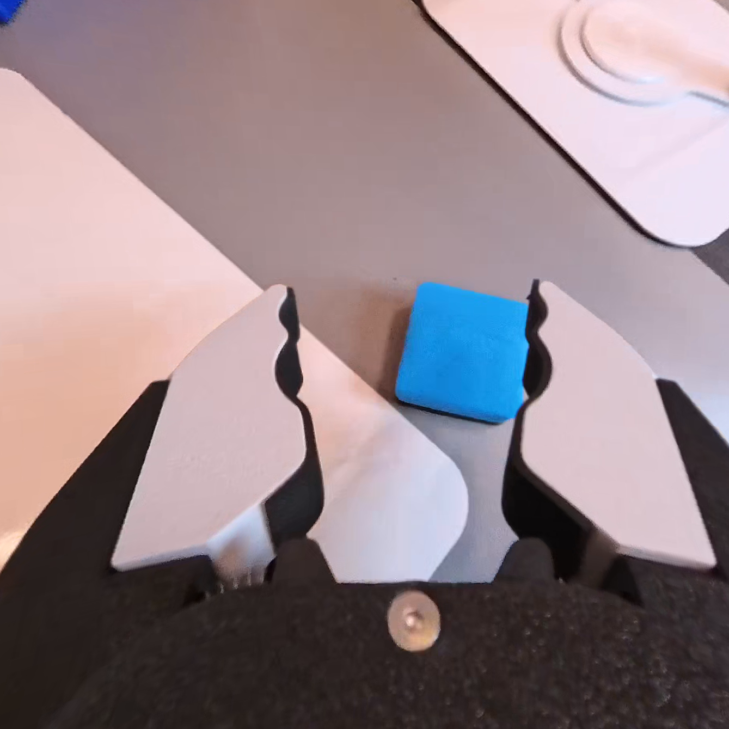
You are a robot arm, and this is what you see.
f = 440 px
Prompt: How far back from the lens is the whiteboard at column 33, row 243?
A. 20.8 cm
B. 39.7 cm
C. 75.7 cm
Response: A

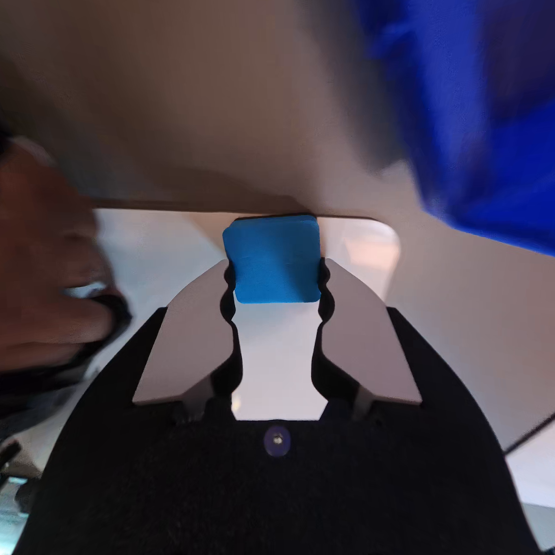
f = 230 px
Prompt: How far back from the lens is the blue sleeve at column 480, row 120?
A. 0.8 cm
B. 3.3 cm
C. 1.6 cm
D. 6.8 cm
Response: D

